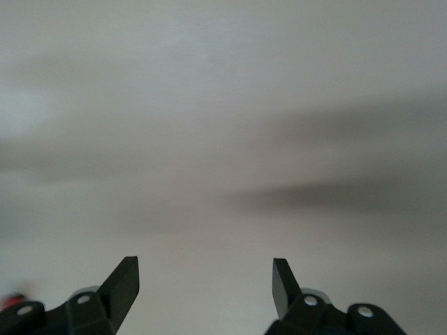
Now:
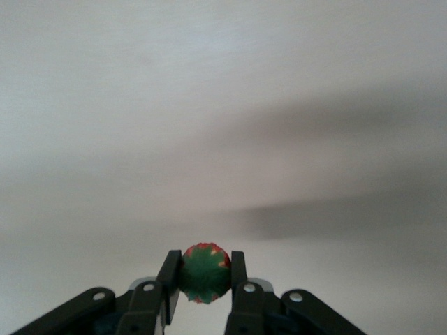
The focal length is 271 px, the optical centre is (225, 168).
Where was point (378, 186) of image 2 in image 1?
[354, 215]
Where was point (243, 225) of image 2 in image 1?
[262, 236]
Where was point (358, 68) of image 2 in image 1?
[344, 142]
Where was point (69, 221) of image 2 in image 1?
[135, 226]
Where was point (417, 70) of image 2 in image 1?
[379, 146]
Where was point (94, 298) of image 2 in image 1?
on the gripper
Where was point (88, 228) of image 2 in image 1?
[149, 232]
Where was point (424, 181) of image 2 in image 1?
[384, 213]
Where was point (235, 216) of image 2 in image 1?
[258, 229]
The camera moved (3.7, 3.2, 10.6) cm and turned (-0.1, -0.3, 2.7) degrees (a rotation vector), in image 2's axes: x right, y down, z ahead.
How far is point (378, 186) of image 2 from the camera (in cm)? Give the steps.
In image 1: (354, 215)
Lens distortion: small
Corrected for the turn = (354, 215) rotated by (0.1, 0.3, -2.7) degrees = (358, 208)
Parallax in y = 208 - 186 = 22 px
Pixels from centre = 208 - 168 = 40 px
Depth = (focal length * move down - pixels from centre * move ahead) / parallax = (271 * 3.2 - 40 * 10.6) / 22 = (867.2 - 424) / 22 = 443.2 / 22 = 20.1 cm
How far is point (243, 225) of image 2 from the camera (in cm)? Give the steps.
In image 1: (262, 236)
Lens distortion: small
Corrected for the turn = (262, 236) rotated by (0.1, 0.3, -2.7) degrees = (267, 234)
Parallax in x = 267 - 243 = 24 px
Pixels from centre = 267 - 225 = 42 px
Depth = (focal length * move right - pixels from centre * move ahead) / parallax = (271 * 3.7 - 42 * 10.6) / 24 = (1002.7 - 445.2) / 24 = 557.5 / 24 = 23.2 cm
